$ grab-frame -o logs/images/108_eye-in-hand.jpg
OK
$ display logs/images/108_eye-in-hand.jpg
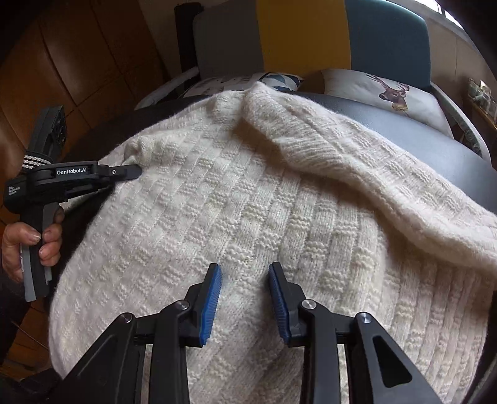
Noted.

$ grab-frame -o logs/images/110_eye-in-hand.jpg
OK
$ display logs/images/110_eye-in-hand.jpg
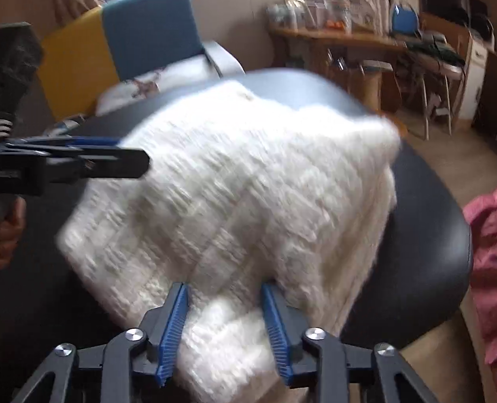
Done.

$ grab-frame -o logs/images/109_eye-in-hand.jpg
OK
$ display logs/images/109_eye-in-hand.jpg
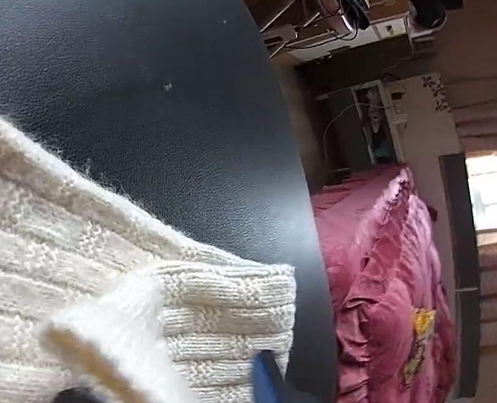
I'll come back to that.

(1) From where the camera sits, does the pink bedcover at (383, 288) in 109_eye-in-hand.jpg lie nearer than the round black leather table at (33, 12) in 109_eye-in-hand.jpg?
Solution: No
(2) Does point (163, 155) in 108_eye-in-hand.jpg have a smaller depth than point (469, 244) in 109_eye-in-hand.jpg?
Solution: Yes
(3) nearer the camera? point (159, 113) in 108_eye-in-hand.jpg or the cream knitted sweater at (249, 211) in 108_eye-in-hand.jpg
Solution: The cream knitted sweater at (249, 211) in 108_eye-in-hand.jpg
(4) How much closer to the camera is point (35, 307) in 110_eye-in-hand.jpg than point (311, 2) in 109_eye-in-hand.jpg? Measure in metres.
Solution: 1.134 meters
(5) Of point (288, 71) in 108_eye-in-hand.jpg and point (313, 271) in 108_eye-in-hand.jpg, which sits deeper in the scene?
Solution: Point (288, 71) in 108_eye-in-hand.jpg
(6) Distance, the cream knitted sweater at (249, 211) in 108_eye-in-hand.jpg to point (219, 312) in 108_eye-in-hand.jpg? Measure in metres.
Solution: 0.075 meters
